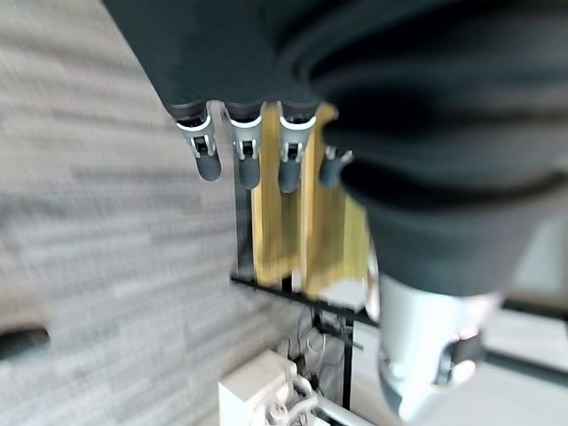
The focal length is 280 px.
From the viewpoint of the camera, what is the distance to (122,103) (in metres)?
0.575

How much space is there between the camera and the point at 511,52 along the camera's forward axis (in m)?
0.037

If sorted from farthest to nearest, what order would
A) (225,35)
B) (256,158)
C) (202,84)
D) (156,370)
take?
1. (156,370)
2. (256,158)
3. (202,84)
4. (225,35)

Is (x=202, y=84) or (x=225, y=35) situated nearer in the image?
(x=225, y=35)

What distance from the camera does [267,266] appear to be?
83.8 cm

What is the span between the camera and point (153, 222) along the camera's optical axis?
0.664 m

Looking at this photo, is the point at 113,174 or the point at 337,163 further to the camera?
the point at 113,174

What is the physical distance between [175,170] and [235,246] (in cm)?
29.2

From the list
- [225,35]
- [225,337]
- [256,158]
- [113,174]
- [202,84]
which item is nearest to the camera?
[225,35]

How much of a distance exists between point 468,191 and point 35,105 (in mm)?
672

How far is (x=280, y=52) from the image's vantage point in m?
0.064

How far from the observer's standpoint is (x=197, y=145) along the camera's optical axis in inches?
5.92

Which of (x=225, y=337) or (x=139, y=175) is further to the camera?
(x=225, y=337)

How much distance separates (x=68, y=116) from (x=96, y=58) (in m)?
0.129

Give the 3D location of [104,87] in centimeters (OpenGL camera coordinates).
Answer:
(-37.1, 28.4, -54.6)

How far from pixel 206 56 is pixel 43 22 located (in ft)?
2.120

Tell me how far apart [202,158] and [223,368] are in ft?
2.900

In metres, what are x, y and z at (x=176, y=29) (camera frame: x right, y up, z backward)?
(-0.026, 0.045, -0.062)

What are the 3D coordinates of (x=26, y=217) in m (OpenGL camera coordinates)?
(-0.473, 0.021, -0.488)

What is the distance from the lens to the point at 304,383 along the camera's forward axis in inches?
36.86

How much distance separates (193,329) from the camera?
0.779 meters

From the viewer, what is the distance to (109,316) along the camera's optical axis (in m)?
0.613

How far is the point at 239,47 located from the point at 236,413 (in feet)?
3.262
